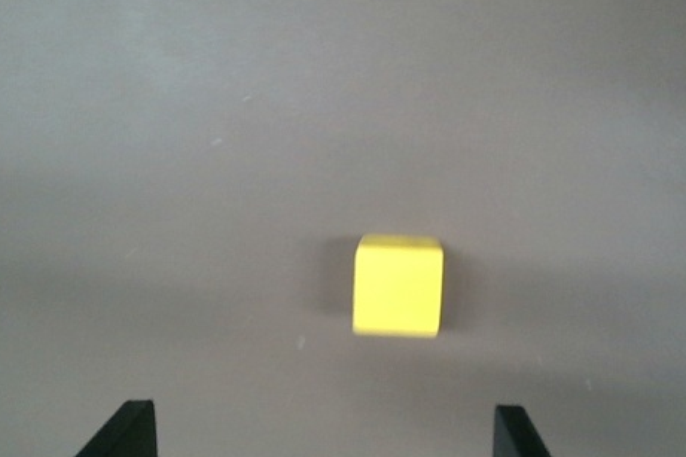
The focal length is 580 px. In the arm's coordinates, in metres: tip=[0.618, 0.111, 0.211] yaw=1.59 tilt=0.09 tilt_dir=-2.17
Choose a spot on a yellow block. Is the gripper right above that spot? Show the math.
Yellow block: pixel (399, 270)
Going straight down, the gripper lands at: (368, 292)
Offset right in the picture ≈ 0.018 m
Offset up in the picture ≈ 0.013 m
Picture right, in the arm's axes = (cos(yaw), sin(yaw)) = (cos(1.59), sin(1.59)) = (-0.019, 1.000)
Picture up, in the arm's axes = (-sin(yaw), cos(yaw)) = (-1.000, -0.019)
Move = offset right × picture right + offset up × picture up = 0.018 × (-0.019, 1.000) + 0.013 × (-1.000, -0.019) = (-0.013, 0.018) m
New position = tip + move = (0.618, 0.111) + (-0.013, 0.018) = (0.605, 0.129) m
Distance to move = √((-0.013)² + 0.018²) = 0.022 m
Lined up (within 0.02 m)? 0.022 ≥ 0.02, so no
